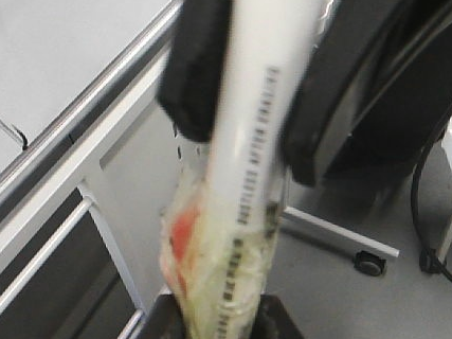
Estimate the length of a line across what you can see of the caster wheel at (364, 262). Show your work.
Actual size ≈ 6.7 cm
Opposite edges: (355, 258), (383, 270)
Apparent size = √((383 - 355)² + (270 - 258)²) = 30 px
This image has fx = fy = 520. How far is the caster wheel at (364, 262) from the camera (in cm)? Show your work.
Depth = focal length × actual size / apparent size = 520 × 6.7 / 30 = 116.1 cm
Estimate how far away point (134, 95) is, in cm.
50.2
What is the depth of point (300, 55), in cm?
8.3
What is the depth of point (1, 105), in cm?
36.1
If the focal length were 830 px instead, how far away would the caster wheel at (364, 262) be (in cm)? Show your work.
Depth = focal length × actual size / apparent size = 830 × 6.7 / 30 = 185.4 cm
